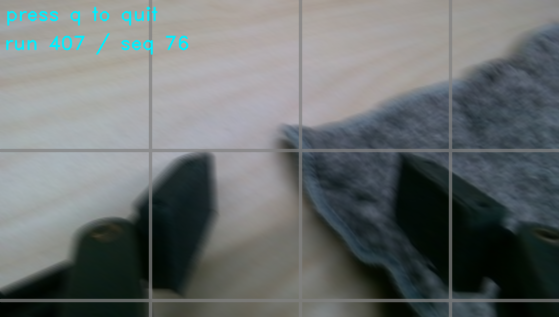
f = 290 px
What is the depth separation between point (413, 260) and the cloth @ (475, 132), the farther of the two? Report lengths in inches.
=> 2.4 in.
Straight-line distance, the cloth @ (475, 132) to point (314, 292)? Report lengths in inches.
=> 4.7 in.
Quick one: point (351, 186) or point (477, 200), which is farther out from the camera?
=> Point (351, 186).
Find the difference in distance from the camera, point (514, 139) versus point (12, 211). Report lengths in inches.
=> 2.6 in.
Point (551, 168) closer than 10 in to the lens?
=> Yes.
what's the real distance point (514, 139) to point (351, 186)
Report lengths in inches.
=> 4.6 in.
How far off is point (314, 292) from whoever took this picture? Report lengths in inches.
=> 4.2 in.
